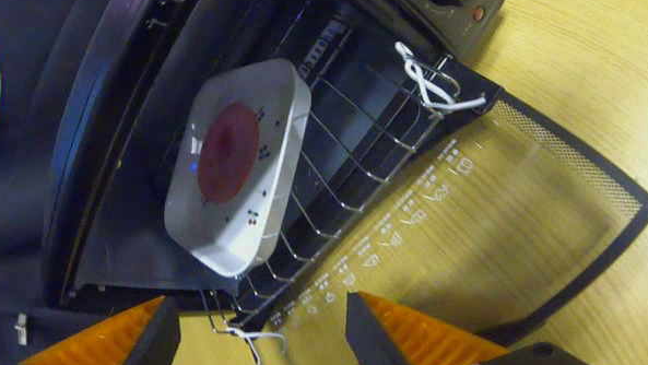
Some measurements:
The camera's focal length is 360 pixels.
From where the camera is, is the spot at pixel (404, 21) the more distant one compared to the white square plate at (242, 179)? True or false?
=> false
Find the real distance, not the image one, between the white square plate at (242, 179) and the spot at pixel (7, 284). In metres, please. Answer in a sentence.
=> The 3D distance between the white square plate at (242, 179) and the spot at pixel (7, 284) comes to 0.840m.
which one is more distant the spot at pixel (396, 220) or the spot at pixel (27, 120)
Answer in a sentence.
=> Between the spot at pixel (27, 120) and the spot at pixel (396, 220), the one that lies farther from the camera is the spot at pixel (27, 120).
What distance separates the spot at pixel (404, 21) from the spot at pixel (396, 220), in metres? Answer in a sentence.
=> From the spot at pixel (404, 21) to the spot at pixel (396, 220) it is 0.135m.
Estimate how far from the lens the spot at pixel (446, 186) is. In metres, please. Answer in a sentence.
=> Looking through the camera, the spot at pixel (446, 186) is about 0.206m away.
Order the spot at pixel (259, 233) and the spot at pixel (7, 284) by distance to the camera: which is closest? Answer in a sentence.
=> Between the spot at pixel (259, 233) and the spot at pixel (7, 284), the one that comes first in depth is the spot at pixel (259, 233).
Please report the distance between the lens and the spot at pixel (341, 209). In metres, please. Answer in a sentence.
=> The distance between the lens and the spot at pixel (341, 209) is 0.213m.
